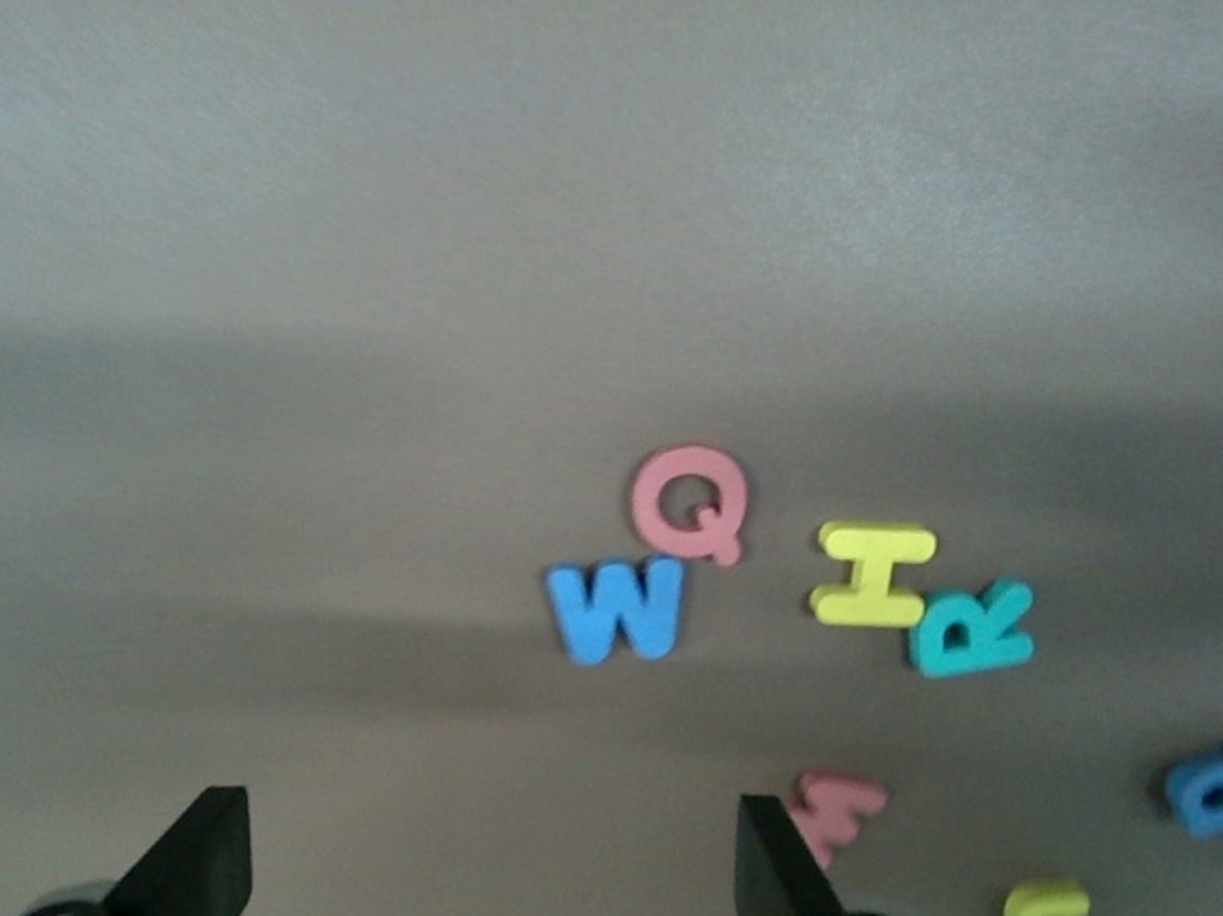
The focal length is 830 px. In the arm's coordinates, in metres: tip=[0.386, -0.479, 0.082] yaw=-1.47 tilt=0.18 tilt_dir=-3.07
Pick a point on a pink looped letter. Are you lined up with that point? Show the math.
Pink looped letter: pixel (718, 522)
Going straight down, the gripper lands at: (514, 641)
Error right in the image ~ 0.059 m
Error up in the image ~ 0.039 m
Image right, in the arm's axes = (cos(yaw), sin(yaw)) = (cos(-1.47), sin(-1.47)) = (0.101, -0.995)
Image up, in the arm's axes = (-sin(yaw), cos(yaw)) = (0.995, 0.101)
Move = error right * image right + error up * image up = 0.059 * (0.101, -0.995) + 0.039 * (0.995, 0.101) = (0.045, -0.055) m
Goal = tip + move = (0.386, -0.479) + (0.045, -0.055) = (0.431, -0.534) m
Length of the move = sqrt(0.045**2 + (-0.055)**2) = 0.071 m
Lined up (within 0.02 m)? 0.071 >= 0.02, so no
